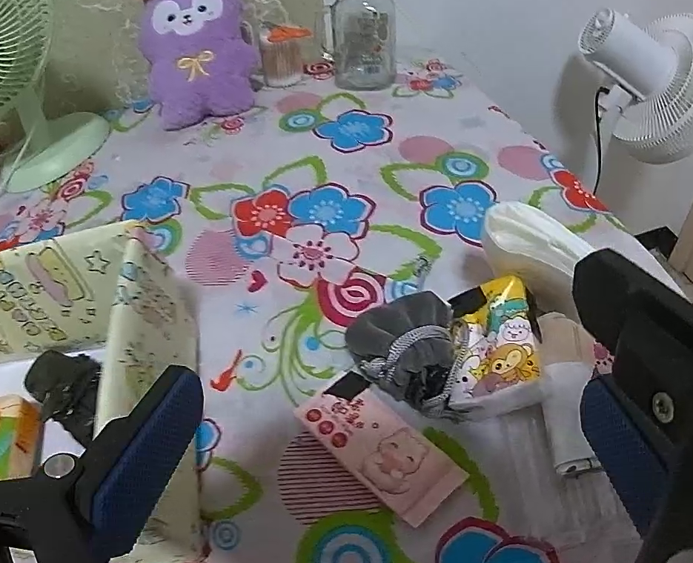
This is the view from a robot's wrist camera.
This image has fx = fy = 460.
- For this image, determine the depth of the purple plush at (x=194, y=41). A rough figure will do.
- It's about 47 centimetres away.
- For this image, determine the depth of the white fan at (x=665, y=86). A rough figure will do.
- It's about 55 centimetres away.
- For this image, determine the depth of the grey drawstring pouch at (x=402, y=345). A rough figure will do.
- It's about 23 centimetres away.
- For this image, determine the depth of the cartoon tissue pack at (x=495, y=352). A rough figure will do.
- It's about 23 centimetres away.
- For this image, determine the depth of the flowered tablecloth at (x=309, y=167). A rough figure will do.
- It's about 42 centimetres away.
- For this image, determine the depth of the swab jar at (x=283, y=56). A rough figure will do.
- It's about 54 centimetres away.
